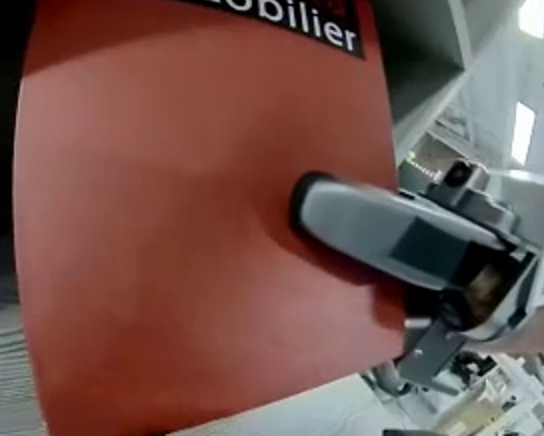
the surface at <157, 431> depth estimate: 82 millimetres
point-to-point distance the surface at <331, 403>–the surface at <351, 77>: 225 millimetres
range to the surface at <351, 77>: 132 millimetres
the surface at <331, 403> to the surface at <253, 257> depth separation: 106 millimetres
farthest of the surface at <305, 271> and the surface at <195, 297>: The surface at <305, 271>
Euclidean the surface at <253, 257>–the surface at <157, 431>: 69 millimetres
